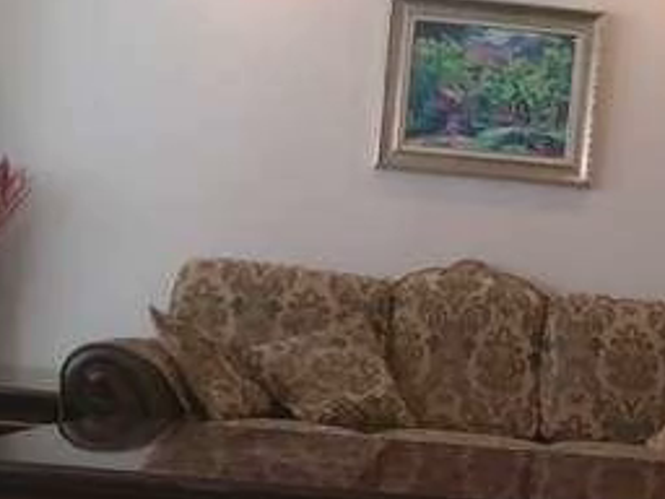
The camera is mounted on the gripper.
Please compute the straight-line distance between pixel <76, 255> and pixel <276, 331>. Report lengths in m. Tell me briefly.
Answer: As the crow flies, pixel <76, 255> to pixel <276, 331> is 0.904 m.
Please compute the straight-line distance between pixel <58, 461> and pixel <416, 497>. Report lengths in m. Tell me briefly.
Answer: As the crow flies, pixel <58, 461> to pixel <416, 497> is 0.605 m.
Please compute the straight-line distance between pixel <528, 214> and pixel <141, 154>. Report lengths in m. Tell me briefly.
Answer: As the crow flies, pixel <528, 214> to pixel <141, 154> is 1.434 m.
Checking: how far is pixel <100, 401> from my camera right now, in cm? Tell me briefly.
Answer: The estimated depth of pixel <100, 401> from the camera is 292.5 cm.
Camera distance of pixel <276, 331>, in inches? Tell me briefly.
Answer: Pixel <276, 331> has a depth from the camera of 136.6 in.
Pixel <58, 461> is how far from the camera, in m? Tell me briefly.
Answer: From the lens, pixel <58, 461> is about 1.754 m away.
